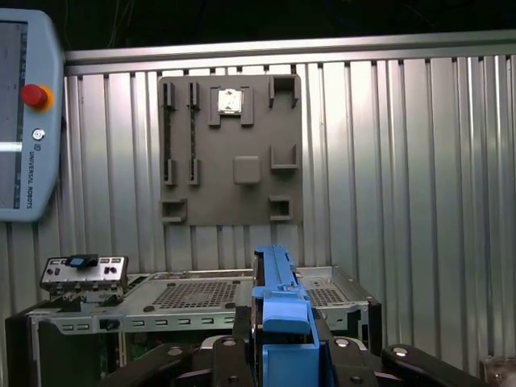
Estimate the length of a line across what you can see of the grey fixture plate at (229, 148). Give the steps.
Real span ≈ 21.7 cm
Opposite edges: (229, 75), (232, 224)
Span in the image = √((232 - 229)² + (224 - 75)²) = 149 px
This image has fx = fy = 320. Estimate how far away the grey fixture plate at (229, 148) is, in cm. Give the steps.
Distance from the camera = focal length · real span / span in the image = 320 · 21.7 / 149 = 46.6 cm
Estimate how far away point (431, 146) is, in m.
0.47
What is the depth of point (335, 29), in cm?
131.0
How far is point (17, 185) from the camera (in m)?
0.44
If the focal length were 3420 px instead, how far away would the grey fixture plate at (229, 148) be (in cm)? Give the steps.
Distance from the camera = focal length · real span / span in the image = 3420 · 21.7 / 149 = 498.1 cm
